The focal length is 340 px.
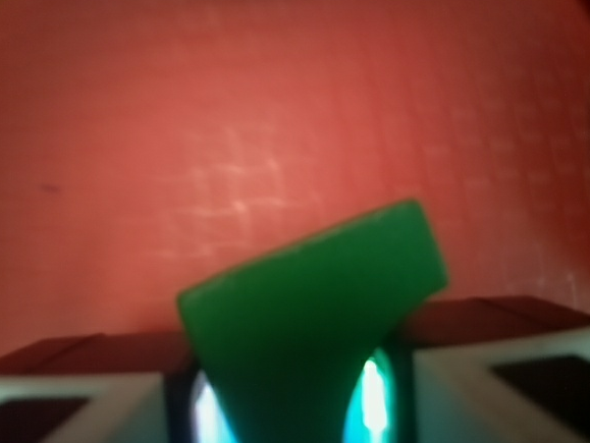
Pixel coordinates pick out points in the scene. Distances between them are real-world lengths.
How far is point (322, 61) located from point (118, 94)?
0.168 ft

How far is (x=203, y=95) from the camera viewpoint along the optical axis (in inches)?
3.22

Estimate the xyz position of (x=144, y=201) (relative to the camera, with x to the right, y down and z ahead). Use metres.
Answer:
(-0.036, -0.005, 0.078)

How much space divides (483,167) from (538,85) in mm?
29

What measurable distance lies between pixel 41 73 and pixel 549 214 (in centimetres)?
13.4

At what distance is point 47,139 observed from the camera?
0.080 metres

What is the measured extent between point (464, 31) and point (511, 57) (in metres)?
0.014

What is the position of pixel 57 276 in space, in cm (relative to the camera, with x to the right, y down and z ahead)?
(-5.7, 1.3, 7.6)

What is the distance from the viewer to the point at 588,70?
8.5 centimetres

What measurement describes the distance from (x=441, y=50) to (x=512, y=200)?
1.63 inches

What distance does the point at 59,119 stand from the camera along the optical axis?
0.264 feet

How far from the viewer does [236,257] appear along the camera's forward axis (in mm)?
77

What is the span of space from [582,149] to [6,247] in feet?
0.483

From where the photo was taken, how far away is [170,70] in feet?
0.271

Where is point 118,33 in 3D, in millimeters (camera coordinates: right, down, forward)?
(-45, -49, 83)

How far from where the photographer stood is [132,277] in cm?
7.6

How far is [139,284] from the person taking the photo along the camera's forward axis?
76mm

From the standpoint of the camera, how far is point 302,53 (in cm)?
8.4
